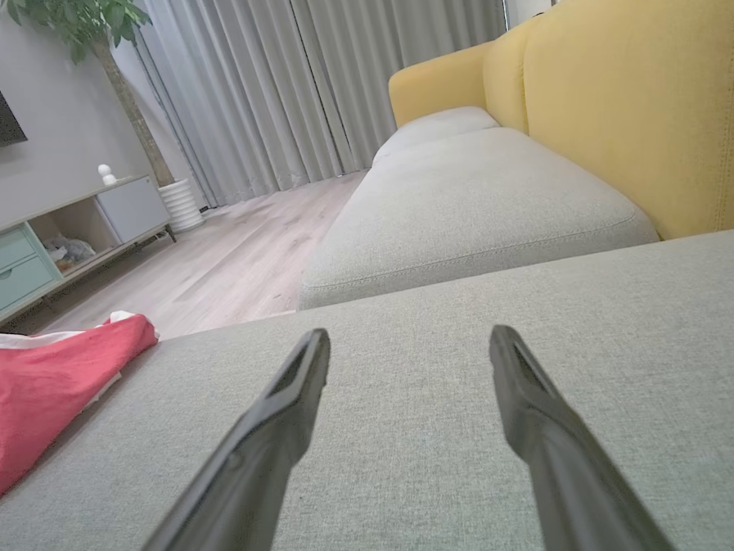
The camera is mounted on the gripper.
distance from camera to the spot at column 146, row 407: 35.4 cm.
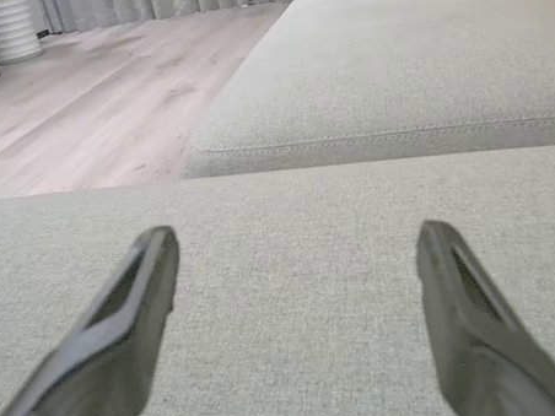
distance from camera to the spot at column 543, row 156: 42.3 cm.
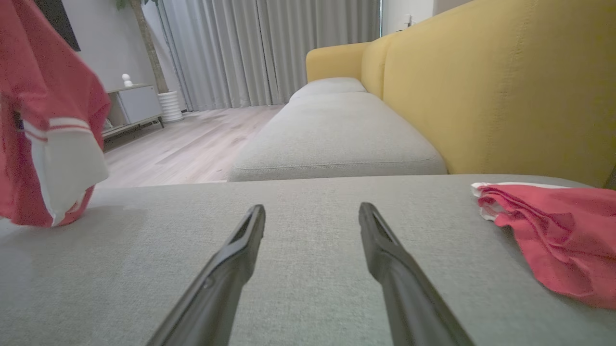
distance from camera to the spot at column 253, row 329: 17.5 cm.
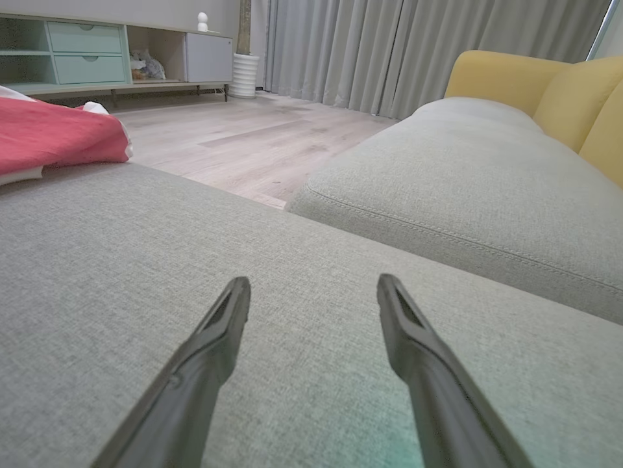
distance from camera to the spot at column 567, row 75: 166.6 cm.
